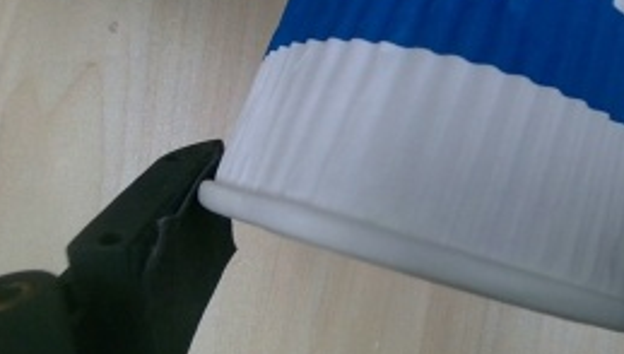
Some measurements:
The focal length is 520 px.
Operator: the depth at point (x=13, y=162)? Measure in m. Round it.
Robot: 0.19 m
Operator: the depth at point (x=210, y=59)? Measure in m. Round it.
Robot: 0.18 m
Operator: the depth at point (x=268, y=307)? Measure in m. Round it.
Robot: 0.19 m
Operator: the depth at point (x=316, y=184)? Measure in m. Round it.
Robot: 0.05 m
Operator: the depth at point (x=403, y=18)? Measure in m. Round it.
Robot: 0.05 m
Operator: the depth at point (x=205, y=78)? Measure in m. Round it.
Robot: 0.18 m
